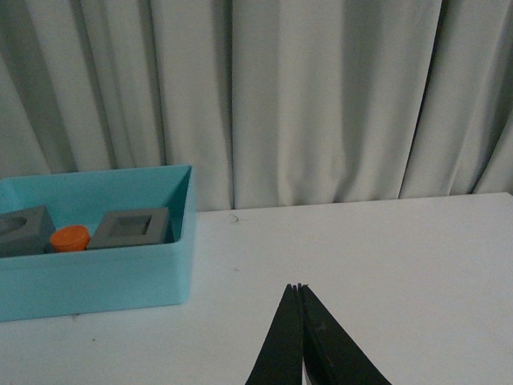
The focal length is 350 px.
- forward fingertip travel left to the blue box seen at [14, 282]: 8.9 inches
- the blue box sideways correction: Left: 11.2 inches
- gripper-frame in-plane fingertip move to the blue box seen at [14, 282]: Left: 11.2 inches, then down: 7.7 inches
